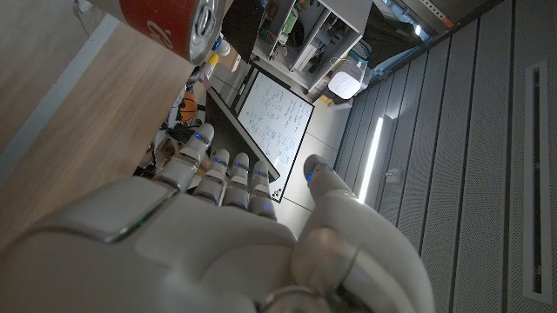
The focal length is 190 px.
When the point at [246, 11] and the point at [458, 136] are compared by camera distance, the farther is the point at [458, 136].
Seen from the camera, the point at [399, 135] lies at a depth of 6.3 feet.
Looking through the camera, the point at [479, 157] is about 4.0 feet away.
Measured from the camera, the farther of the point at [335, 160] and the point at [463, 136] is the point at [335, 160].
